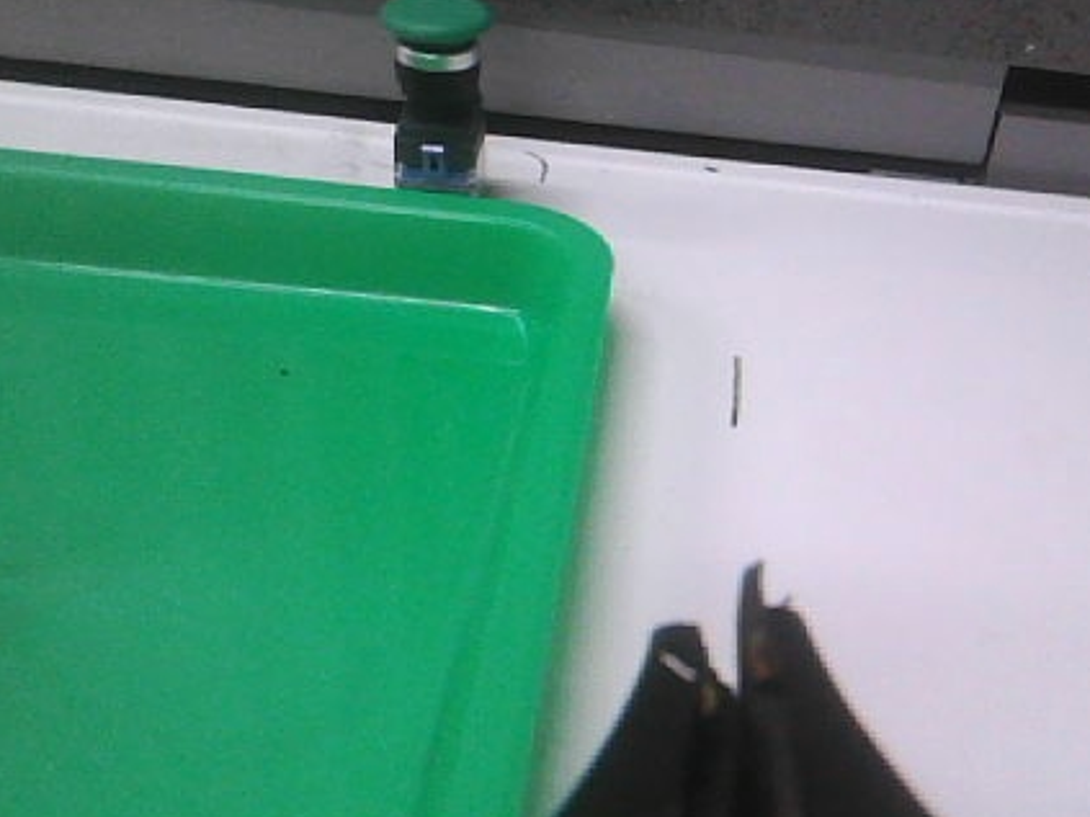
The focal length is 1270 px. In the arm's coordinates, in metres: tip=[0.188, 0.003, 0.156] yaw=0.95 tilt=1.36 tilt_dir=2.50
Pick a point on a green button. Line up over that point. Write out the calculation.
Green button: at (426, 19)
Going straight down, the gripper lands: below the image
Error right in the image ≈ -0.095 m
Error up in the image ≈ 0.343 m
Image right, in the arm's axes = (cos(yaw), sin(yaw)) = (cos(0.95), sin(0.95)) = (0.582, 0.813)
Image up, in the arm's axes = (-sin(yaw), cos(yaw)) = (-0.813, 0.582)
Move = error right · image right + error up · image up = -0.095 · (0.582, 0.813) + 0.343 · (-0.813, 0.582) = (-0.334, 0.122) m
Target = tip + move = (0.188, 0.003) + (-0.334, 0.122) = (-0.146, 0.125) m
Length of the move = √((-0.334)² + 0.122²) = 0.356 m
Lined up to begin with (within 0.02 m)? 0.356 ≥ 0.02, so no
